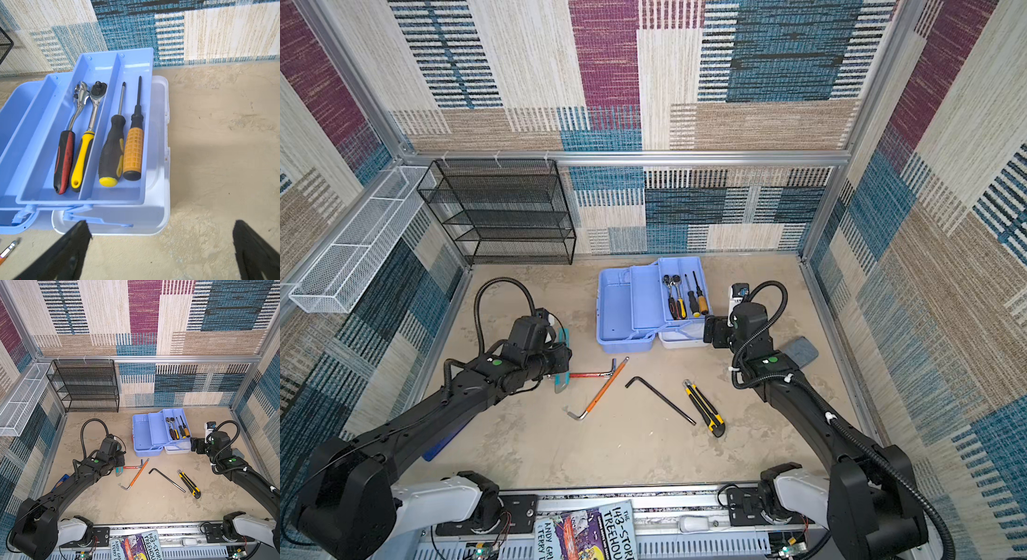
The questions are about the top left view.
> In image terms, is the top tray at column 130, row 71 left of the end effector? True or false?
True.
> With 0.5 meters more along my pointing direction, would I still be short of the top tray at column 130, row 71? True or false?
False.
